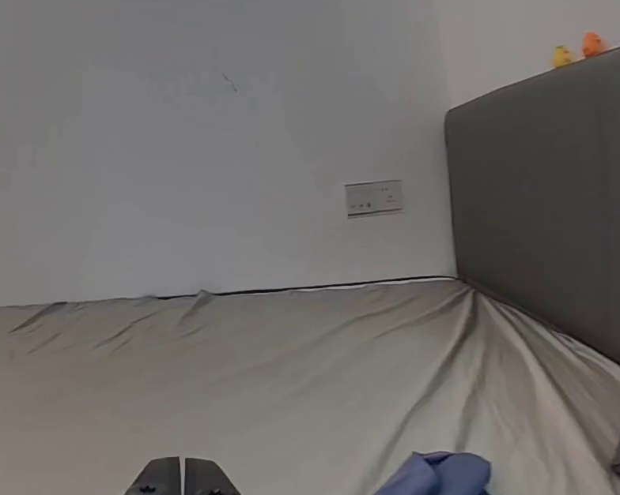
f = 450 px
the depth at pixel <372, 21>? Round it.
approx. 1.31 metres
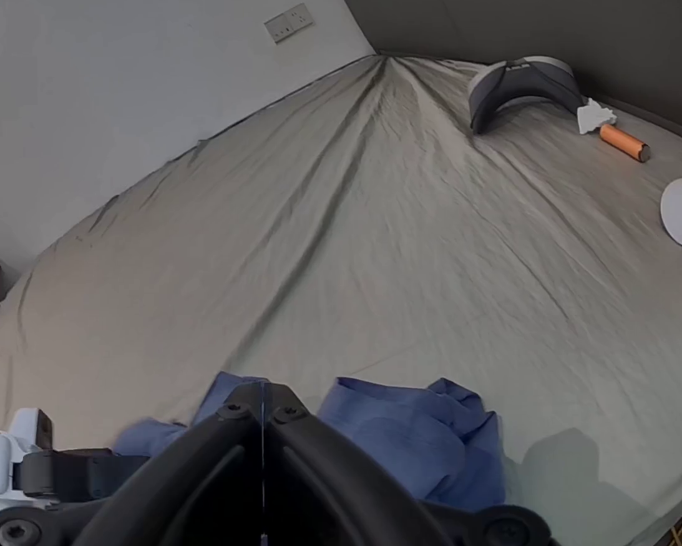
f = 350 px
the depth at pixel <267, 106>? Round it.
approx. 1.27 metres
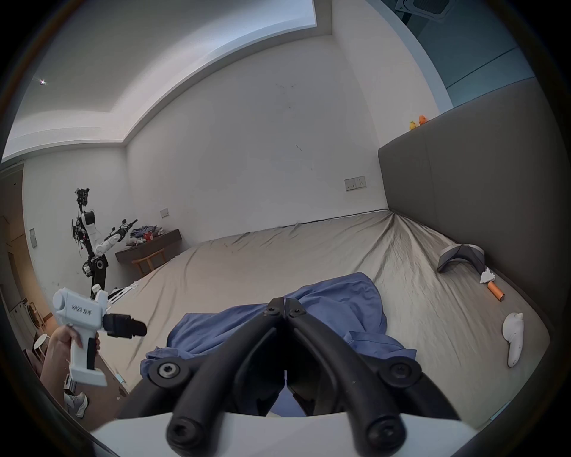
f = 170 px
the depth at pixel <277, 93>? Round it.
approx. 1.20 metres
